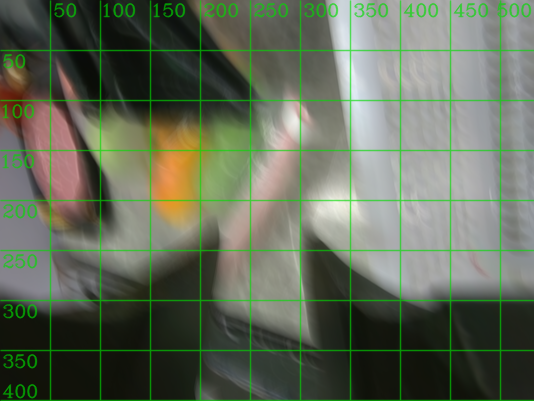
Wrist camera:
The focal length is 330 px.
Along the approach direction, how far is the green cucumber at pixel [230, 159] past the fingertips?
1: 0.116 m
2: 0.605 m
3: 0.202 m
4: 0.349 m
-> 1: 0.116 m
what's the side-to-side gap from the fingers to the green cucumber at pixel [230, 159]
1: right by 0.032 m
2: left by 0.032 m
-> 2: left by 0.032 m
